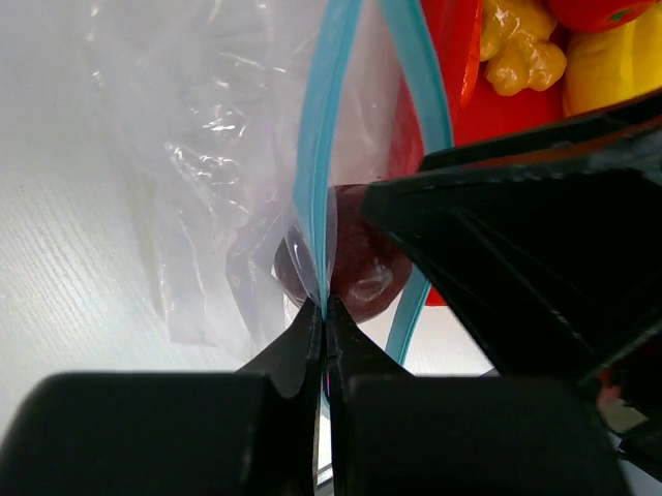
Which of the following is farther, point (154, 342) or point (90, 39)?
point (154, 342)

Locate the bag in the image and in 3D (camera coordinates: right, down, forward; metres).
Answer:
[207, 155], at (-0.079, -0.061, 0.253)

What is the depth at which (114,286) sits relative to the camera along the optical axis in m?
0.248

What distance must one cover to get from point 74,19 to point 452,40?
0.205 metres

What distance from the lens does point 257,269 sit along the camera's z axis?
27.9 cm

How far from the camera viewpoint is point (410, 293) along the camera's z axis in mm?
172

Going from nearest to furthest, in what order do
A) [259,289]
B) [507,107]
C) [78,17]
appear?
[78,17]
[259,289]
[507,107]

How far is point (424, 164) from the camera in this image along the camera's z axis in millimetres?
159

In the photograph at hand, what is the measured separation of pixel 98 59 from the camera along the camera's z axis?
21.8 centimetres

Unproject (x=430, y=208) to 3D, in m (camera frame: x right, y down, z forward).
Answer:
(0.028, -0.013, 0.116)

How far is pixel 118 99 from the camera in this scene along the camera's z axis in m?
0.226

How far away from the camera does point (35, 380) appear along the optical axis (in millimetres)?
242

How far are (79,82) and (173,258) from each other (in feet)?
0.365

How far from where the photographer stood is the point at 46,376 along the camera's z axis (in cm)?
24.3

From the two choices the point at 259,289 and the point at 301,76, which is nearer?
the point at 301,76

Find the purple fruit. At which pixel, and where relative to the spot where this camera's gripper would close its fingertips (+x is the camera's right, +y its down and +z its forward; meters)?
(362,274), offset (0.013, -0.011, 0.002)

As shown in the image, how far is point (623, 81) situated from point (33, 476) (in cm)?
38.6

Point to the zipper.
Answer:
[321,155]

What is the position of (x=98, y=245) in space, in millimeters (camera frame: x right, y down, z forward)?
(-140, -4, 239)
